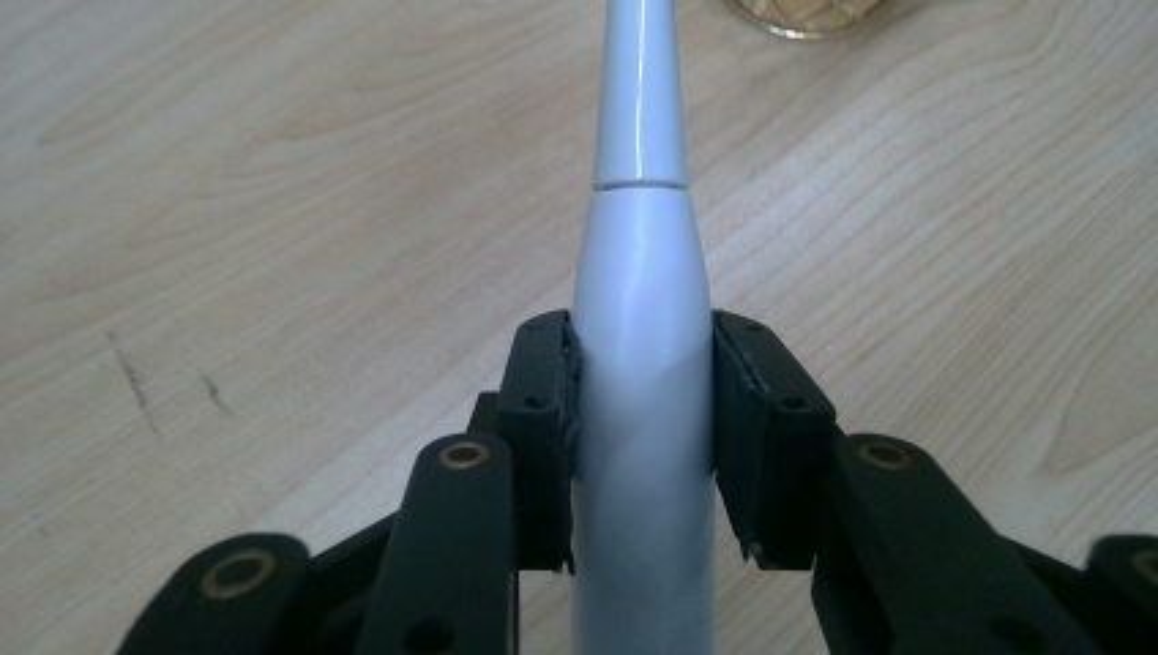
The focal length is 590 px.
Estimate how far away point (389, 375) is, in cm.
18.5
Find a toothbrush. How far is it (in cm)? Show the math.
Position in the image: (643, 328)
Endpoints: (575, 328), (712, 327)
Size in pixels = √((712 − 575)² + (328 − 327)²) = 137 px
Real size ≈ 2.2 cm
Depth = focal length × real size / size in pixels = 590 × 2.2 / 137 = 9.5 cm
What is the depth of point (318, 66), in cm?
21.1
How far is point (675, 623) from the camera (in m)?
0.09
